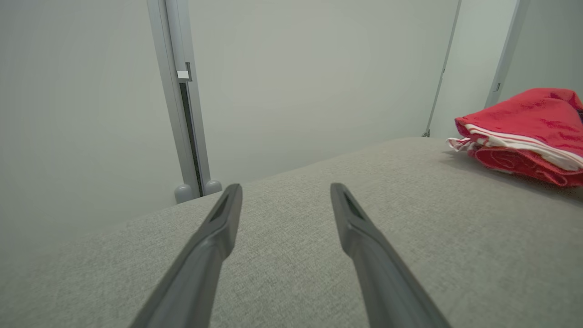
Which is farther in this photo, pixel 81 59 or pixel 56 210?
pixel 56 210

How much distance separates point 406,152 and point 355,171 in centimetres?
14.8

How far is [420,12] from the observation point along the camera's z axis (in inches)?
30.08

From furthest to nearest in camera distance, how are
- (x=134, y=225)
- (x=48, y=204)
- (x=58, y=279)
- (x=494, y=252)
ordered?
(x=48, y=204)
(x=134, y=225)
(x=494, y=252)
(x=58, y=279)

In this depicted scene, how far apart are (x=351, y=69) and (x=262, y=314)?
715mm

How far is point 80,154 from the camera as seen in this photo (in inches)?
15.67

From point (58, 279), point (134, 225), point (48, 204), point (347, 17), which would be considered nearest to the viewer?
point (58, 279)

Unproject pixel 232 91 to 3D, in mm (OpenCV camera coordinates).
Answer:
(-137, -186, 504)

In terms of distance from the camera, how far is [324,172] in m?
0.324

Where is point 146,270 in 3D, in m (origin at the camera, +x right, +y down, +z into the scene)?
(-0.105, 0.070, 0.155)

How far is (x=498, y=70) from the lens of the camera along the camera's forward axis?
91.2 centimetres

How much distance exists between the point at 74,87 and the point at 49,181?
0.179 m

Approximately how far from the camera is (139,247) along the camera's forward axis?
0.595ft

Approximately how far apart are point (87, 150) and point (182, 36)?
28.0 cm

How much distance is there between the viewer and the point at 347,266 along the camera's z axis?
0.156 meters

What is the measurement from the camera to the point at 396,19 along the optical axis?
712mm

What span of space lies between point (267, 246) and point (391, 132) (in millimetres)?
913

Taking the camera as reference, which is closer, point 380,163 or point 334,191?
point 334,191

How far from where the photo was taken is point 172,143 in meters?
0.487

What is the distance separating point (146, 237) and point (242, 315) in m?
0.125

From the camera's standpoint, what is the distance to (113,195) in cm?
45.4

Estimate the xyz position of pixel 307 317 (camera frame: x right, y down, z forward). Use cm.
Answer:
(0.8, 8.1, 12.3)
